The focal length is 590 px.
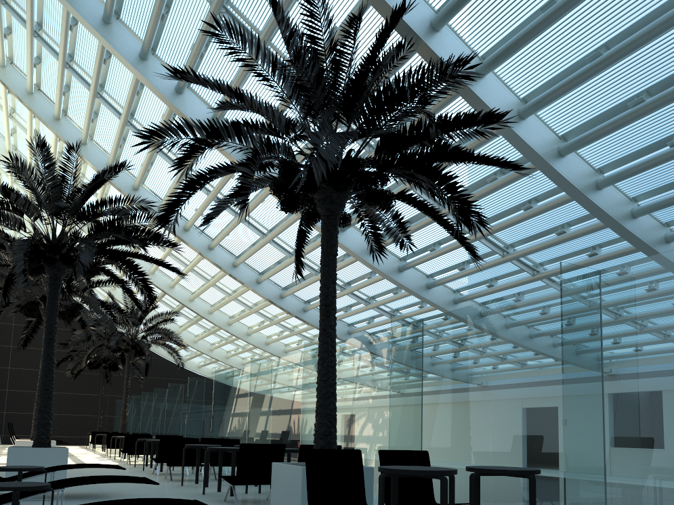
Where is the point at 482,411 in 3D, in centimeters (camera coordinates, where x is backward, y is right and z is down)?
(-661, 169, 182)

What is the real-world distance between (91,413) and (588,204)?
1235 inches

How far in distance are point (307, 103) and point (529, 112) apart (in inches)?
153

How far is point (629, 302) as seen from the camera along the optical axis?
5.25 metres

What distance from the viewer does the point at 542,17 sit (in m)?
8.49

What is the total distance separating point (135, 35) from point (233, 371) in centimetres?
802

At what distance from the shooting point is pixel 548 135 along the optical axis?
33.0ft

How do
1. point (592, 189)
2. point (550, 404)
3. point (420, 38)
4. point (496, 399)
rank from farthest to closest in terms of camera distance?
point (592, 189) → point (420, 38) → point (496, 399) → point (550, 404)

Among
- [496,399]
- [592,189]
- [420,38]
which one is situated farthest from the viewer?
[592,189]

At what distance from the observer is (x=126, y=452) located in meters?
17.9

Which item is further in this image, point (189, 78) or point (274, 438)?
point (274, 438)

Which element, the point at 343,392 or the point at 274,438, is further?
the point at 274,438

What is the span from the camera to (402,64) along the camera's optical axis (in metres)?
10.2

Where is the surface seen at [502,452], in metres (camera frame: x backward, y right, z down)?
(-6.21, 1.82, 2.18)

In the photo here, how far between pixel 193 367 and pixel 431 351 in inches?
1221

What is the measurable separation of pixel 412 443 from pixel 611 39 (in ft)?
20.1

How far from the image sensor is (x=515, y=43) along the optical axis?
892 centimetres

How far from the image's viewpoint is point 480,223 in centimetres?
910

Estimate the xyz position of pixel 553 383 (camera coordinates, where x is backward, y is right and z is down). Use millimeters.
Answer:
(-5801, 2178, 1305)

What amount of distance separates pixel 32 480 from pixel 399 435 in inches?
281

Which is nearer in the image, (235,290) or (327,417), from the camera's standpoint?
(327,417)

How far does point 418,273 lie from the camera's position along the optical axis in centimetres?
1580

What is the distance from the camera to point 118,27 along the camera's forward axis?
13.7m
